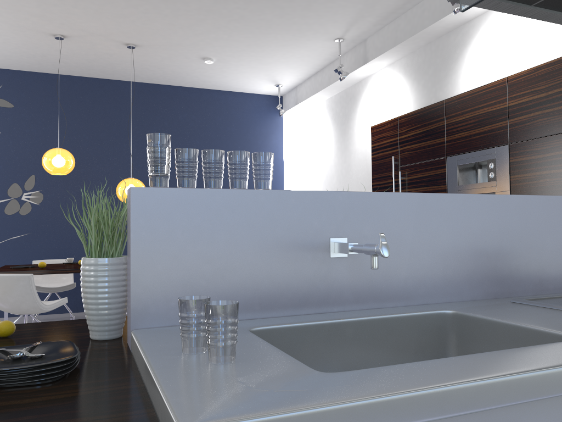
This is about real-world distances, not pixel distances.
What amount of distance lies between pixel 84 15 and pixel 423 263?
4948 millimetres

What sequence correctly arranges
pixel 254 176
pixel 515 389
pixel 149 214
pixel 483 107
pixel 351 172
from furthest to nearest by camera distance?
pixel 351 172 → pixel 483 107 → pixel 254 176 → pixel 149 214 → pixel 515 389

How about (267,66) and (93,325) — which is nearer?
(93,325)

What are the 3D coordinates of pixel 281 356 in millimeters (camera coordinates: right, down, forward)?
(2, 307, 1026)

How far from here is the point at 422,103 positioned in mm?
5463

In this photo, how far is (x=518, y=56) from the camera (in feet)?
14.0

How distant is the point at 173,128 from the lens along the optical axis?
25.5 feet

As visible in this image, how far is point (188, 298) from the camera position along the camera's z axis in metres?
1.11

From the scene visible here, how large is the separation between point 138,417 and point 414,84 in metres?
5.38

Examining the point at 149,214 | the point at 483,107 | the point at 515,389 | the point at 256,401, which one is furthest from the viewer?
the point at 483,107

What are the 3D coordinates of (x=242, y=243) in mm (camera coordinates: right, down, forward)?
(-116, 98, 1460)

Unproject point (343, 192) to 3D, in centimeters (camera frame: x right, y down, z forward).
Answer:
(21, -6, 160)

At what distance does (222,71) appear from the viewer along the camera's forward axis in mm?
7141

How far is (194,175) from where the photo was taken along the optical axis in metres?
1.44

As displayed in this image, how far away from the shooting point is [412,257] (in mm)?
1690

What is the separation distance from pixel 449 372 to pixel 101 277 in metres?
1.00

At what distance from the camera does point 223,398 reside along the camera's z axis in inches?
30.5

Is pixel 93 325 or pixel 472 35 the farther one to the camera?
pixel 472 35

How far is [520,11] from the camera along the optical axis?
1.93 metres

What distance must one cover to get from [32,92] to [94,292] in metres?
6.66

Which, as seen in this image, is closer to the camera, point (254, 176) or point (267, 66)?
point (254, 176)

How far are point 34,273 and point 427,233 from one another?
181 inches

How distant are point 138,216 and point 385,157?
501 centimetres
